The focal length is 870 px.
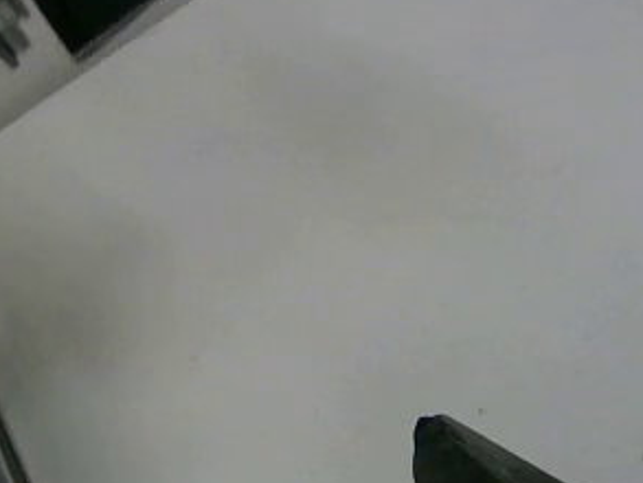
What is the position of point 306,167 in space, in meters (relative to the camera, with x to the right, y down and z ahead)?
(-0.011, -0.046, 0.569)

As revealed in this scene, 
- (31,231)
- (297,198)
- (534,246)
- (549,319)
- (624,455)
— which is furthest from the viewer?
(31,231)

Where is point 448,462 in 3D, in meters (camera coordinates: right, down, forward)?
(0.019, 0.033, 0.131)

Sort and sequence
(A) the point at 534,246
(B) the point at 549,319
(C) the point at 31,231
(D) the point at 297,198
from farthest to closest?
(C) the point at 31,231, (D) the point at 297,198, (A) the point at 534,246, (B) the point at 549,319

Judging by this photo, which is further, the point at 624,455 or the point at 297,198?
the point at 297,198

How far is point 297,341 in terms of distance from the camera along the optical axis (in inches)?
18.89

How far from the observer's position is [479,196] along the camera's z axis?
1.679 ft

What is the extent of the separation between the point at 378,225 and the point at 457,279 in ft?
0.211

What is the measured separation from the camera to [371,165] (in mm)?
552

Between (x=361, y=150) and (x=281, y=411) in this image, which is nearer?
(x=281, y=411)

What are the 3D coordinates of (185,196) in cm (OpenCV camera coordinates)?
(-9.2, -3.0, 58.6)

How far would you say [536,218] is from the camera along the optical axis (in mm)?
489

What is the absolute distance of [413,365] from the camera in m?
0.449

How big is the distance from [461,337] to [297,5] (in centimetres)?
34.3

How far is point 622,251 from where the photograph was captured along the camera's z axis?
460 millimetres

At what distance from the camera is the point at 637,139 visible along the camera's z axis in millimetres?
507

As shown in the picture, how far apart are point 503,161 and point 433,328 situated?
11.9 centimetres

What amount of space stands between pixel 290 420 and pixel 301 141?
210 mm

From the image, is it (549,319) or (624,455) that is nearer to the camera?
(624,455)

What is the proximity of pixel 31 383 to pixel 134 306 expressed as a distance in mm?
80

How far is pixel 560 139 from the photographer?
522 millimetres

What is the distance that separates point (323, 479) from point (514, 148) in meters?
0.228

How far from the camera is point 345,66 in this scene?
0.624 m
